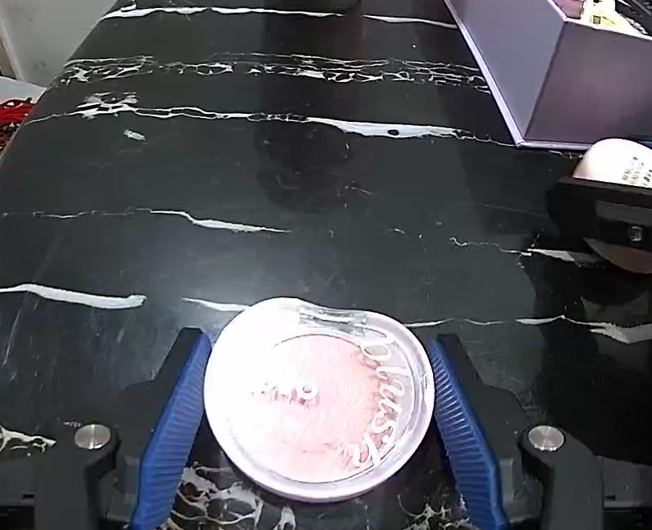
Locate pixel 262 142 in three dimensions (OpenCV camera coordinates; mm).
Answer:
(-23, -45, 177)

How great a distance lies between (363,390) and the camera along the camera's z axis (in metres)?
0.12

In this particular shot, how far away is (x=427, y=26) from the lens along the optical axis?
23.4cm

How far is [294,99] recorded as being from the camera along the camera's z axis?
0.19 m

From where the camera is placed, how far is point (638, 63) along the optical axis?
0.478 ft

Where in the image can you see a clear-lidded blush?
[318,399]

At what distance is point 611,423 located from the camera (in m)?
0.12

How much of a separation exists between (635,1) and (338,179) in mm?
260

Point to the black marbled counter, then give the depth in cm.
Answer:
(253, 171), 16.8 cm

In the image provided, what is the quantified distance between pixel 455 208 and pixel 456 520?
0.327 ft

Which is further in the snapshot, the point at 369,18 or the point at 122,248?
the point at 369,18

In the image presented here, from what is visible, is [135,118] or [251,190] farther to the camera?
[135,118]

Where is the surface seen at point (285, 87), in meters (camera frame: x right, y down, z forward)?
(-0.017, -0.074, 0.197)

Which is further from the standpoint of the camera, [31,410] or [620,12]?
[620,12]

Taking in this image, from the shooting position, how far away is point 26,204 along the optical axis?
155 mm

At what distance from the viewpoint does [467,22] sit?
225mm

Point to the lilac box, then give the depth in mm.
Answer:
(621, 58), 145 mm

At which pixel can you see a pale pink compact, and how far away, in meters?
[625,167], 0.146 meters

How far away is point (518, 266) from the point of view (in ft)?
0.49

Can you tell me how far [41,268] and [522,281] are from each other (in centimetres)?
15.3

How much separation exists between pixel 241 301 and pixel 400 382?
0.05 meters
